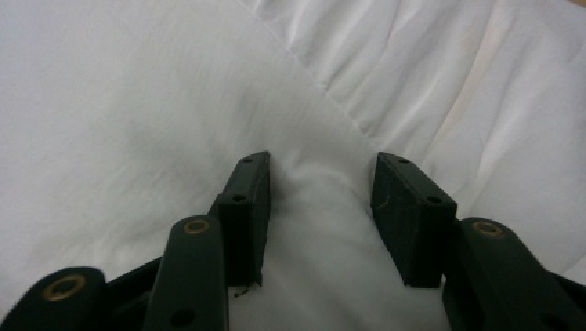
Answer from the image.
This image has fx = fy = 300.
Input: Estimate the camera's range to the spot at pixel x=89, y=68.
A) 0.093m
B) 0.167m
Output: B
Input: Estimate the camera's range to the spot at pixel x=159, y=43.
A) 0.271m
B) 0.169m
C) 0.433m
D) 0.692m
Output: B
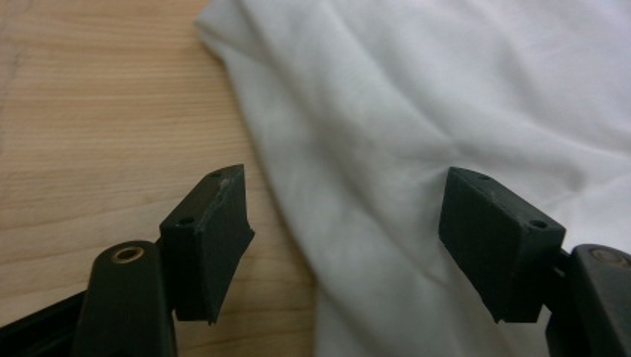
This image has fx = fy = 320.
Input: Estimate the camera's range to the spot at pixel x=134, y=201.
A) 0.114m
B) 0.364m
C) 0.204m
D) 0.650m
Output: A
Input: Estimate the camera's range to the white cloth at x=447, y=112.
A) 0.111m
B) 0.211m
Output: A
